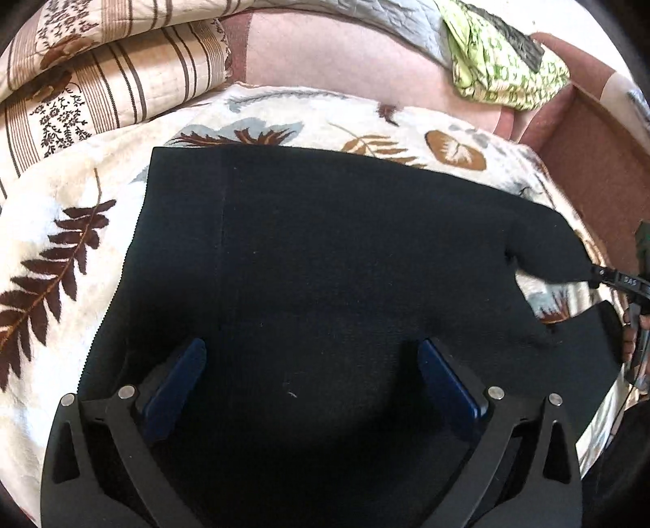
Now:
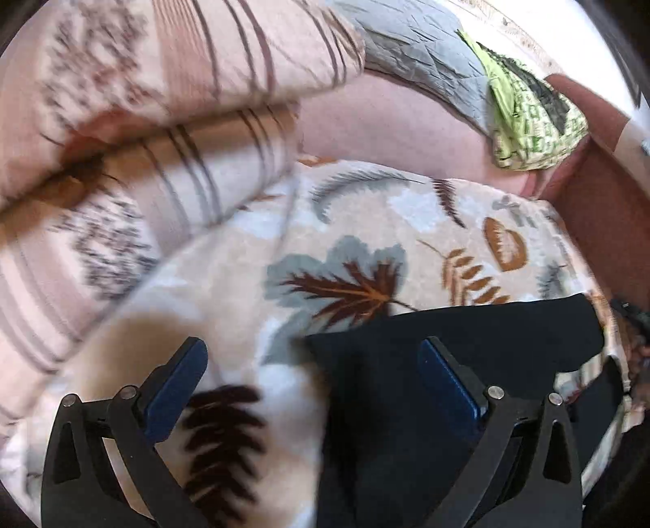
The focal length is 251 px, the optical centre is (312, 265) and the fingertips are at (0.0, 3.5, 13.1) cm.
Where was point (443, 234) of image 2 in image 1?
[364, 125]
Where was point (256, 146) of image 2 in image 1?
[179, 61]
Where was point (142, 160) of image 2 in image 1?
[94, 72]
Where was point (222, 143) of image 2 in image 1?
[151, 59]
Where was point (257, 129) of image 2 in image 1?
[183, 50]
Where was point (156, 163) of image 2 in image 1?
[102, 73]
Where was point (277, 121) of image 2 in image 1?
[202, 45]
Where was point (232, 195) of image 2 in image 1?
[158, 95]
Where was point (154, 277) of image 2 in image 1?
[84, 141]
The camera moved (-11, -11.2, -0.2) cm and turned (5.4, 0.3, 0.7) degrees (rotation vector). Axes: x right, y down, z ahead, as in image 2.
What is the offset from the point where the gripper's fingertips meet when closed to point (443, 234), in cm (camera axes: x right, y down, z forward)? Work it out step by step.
In image 1: (364, 125)
Lens distortion: too large to triangulate
Estimated depth ~ 29.7 cm
Right of the camera ~ 17.4 cm
Down from the camera ~ -4.1 cm
Offset = (right, down, depth) - fingertips = (17.4, -4.1, 29.7) - (0.0, 3.5, 13.1) = (17.4, -7.6, 16.6) cm
Between the fingers? no
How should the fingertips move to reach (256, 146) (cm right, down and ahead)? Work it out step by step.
In image 1: (179, 61)
Lens distortion: too large to triangulate
Estimated depth ~ 21.5 cm
Right of the camera ~ -5.3 cm
Down from the camera ~ -11.4 cm
Offset = (right, down, depth) - fingertips = (-5.3, -11.4, 21.5) - (0.0, 3.5, 13.1) = (-5.3, -14.9, 8.4) cm
Between the fingers? no
